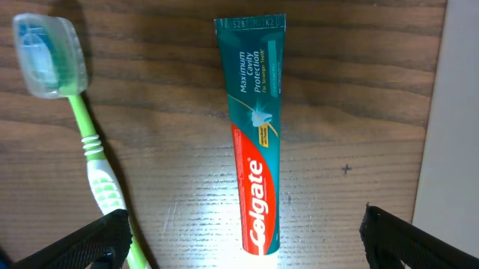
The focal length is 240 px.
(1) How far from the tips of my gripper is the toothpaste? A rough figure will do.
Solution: ~8cm
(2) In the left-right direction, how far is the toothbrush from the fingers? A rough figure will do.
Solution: Left: 8cm
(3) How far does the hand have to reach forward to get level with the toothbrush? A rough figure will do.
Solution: ~4cm
